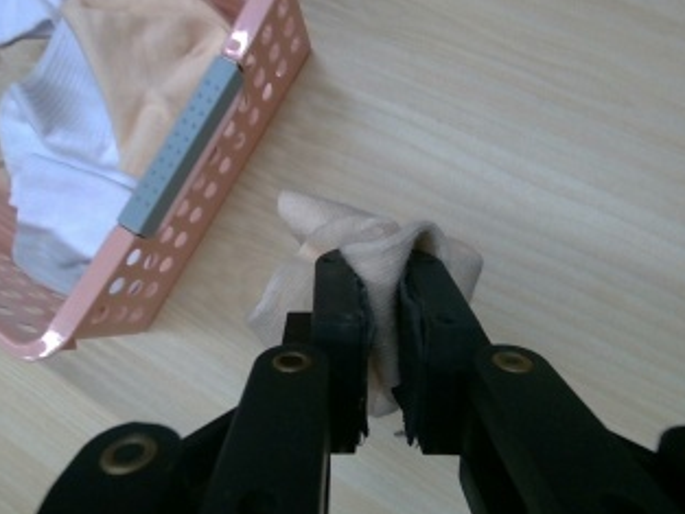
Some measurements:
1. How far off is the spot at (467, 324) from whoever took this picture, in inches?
3.0 in.
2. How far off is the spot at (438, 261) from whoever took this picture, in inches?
4.3 in.
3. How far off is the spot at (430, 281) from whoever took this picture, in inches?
3.7 in.
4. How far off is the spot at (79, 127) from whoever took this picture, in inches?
10.4 in.
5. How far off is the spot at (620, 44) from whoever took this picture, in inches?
9.8 in.
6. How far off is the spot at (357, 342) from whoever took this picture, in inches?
3.1 in.
